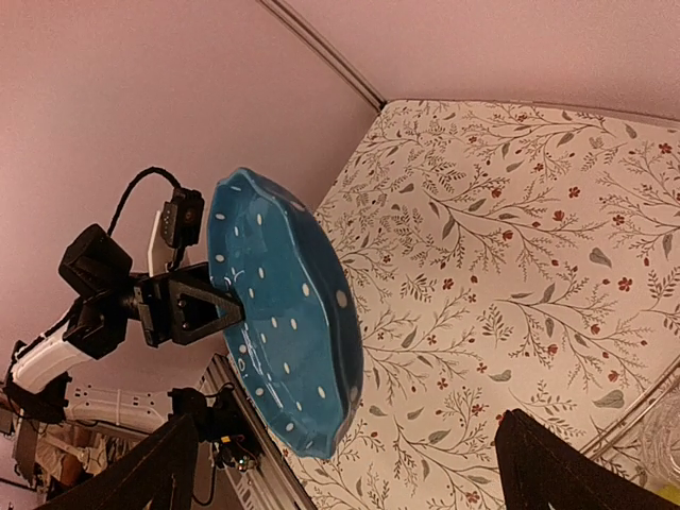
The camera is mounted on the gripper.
The surface at column 443, row 133 has a depth from the camera of 0.613 m.
The camera depth at the surface at column 166, row 207 is 0.302 m.
The segment joining the surface at column 443, row 133 and the surface at column 166, row 207 has a length of 0.496 m.
Taking depth into account, the surface at column 91, row 451 and the surface at column 253, row 413 are 1.038 m apart.
Of the surface at column 91, row 451 and the surface at column 520, row 18, nearest the camera position is the surface at column 520, row 18.
The estimated distance from the surface at column 368, row 80 to the surface at column 319, row 87 is 0.117 m.
